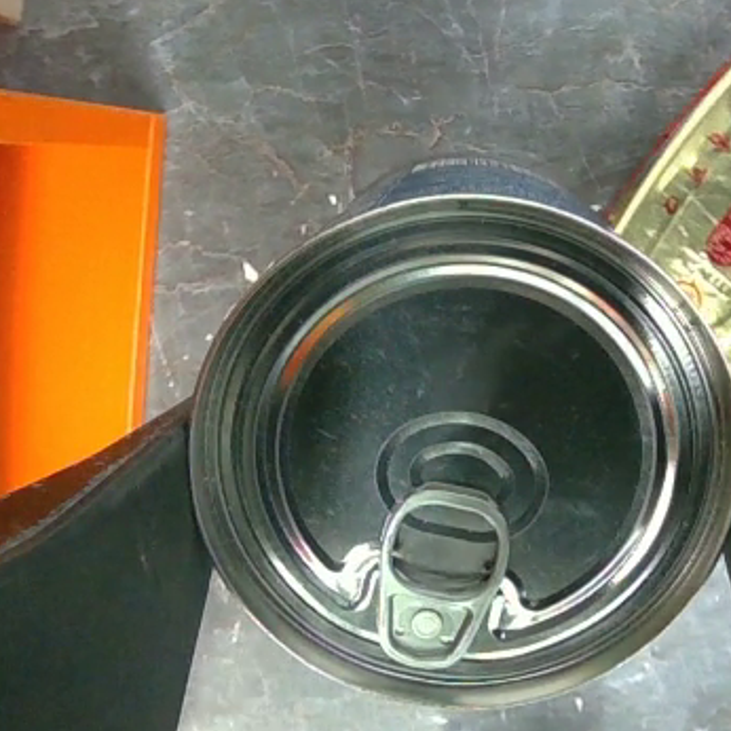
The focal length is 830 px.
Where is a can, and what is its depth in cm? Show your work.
Position in the image: (467, 436)
Opposite edges: (259, 619), (671, 281)
Apparent span = sqrt((671 - 259)^2 + (619 - 281)^2) = 533 px
Physical span: about 8.4 cm
Depth = focal length * physical span / apparent span = 830 * 8.4 / 533 = 13.1 cm
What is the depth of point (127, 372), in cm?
31.0
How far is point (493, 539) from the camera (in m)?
0.13
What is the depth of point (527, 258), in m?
0.12
